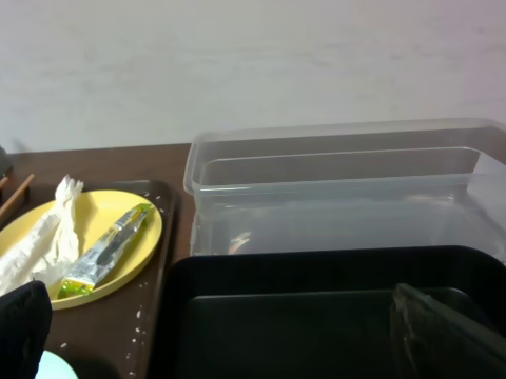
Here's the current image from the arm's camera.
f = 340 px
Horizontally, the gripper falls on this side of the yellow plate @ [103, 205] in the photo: right
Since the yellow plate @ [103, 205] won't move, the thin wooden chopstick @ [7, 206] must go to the right in the image to meet it.
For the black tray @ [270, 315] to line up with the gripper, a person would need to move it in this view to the left.
